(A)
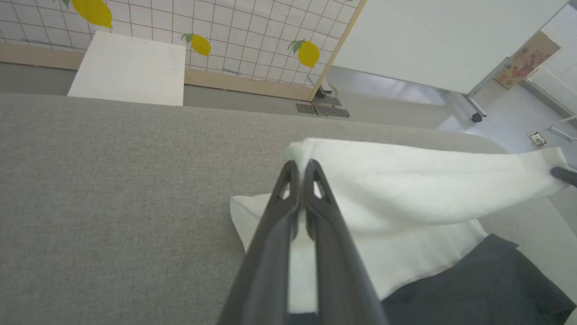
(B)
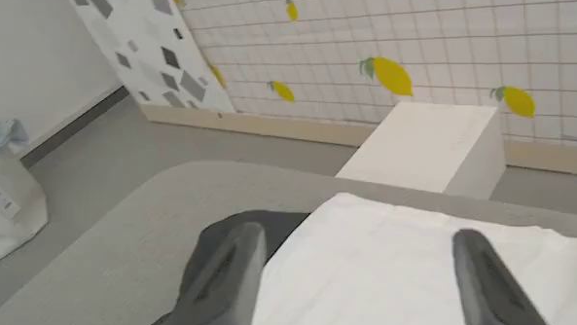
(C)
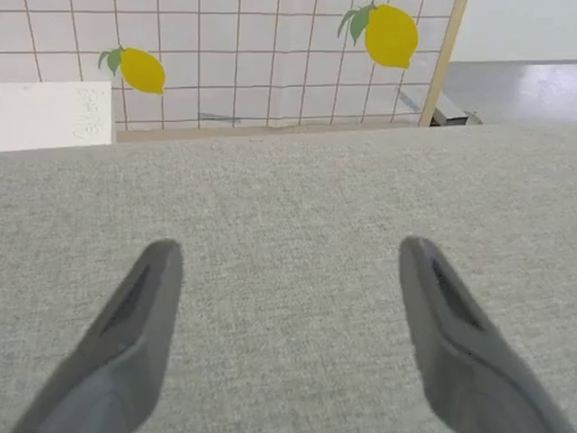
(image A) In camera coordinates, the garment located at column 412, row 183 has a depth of 18 cm.
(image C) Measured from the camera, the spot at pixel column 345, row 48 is 78 cm away.
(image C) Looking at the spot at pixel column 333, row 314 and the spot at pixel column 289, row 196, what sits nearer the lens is the spot at pixel column 333, row 314.
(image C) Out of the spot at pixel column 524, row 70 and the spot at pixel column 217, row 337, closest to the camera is the spot at pixel column 217, row 337.
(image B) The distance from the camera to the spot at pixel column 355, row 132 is 120 cm.
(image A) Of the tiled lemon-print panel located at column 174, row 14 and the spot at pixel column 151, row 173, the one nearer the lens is the spot at pixel column 151, row 173.
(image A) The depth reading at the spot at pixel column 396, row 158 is 17 cm.
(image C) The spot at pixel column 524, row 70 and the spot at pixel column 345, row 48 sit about 53 cm from each other.
